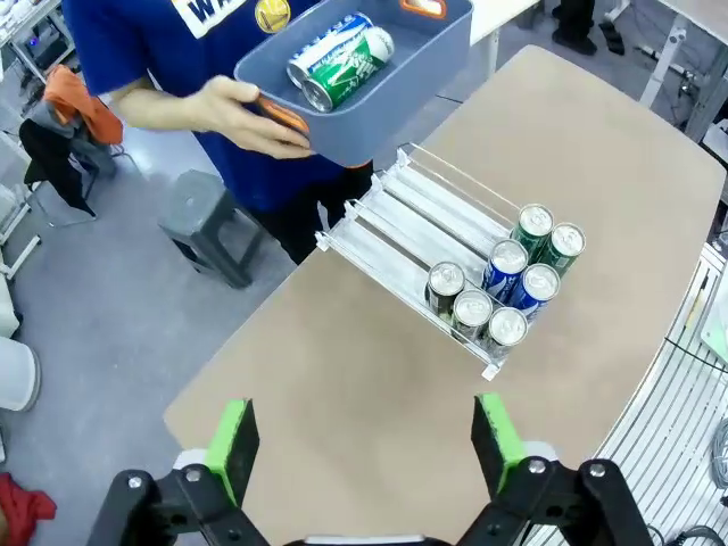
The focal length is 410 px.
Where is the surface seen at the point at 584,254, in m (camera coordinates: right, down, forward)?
(0.389, -0.039, 0.658)

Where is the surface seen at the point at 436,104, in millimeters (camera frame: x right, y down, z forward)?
(372, -903, 2001)

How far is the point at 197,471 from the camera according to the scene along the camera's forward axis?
0.10 meters

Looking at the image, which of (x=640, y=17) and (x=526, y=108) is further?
(x=640, y=17)

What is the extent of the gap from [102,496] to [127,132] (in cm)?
218.8

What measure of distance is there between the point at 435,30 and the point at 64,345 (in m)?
2.21

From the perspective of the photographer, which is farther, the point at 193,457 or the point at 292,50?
the point at 292,50

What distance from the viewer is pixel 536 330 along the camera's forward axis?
62.7cm

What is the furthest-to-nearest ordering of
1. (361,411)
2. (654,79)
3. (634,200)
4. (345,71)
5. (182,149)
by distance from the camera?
(182,149) > (654,79) > (634,200) > (361,411) > (345,71)

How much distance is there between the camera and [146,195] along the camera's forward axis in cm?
203.1

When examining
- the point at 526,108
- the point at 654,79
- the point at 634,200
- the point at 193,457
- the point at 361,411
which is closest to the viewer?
the point at 193,457

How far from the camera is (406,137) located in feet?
6.38

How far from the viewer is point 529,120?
30.59 inches

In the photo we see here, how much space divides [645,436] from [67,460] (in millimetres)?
2276

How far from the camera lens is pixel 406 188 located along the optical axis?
0.75m

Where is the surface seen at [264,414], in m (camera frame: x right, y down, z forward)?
(-0.168, 0.230, 0.642)

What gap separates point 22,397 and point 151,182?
1410 mm

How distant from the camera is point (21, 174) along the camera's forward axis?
7.341 feet

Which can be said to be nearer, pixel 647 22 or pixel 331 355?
pixel 331 355

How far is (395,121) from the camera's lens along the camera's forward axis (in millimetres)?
458

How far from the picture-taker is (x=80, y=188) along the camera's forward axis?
1808 millimetres

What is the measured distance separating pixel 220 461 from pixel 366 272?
0.60m

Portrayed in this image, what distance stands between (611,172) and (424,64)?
51.1 cm
